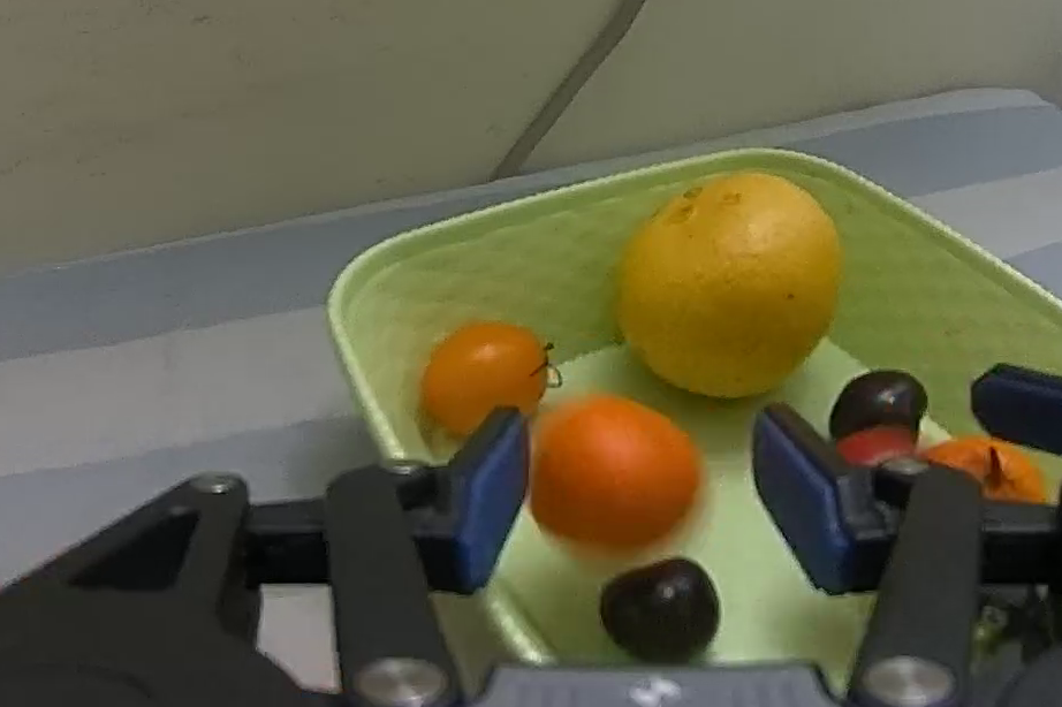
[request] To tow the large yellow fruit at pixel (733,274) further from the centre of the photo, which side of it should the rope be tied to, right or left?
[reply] Right
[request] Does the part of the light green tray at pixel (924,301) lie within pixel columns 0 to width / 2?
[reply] No
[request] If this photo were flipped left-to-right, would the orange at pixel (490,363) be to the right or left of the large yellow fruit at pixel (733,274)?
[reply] Right
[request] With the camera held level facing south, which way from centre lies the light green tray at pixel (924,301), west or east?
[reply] West
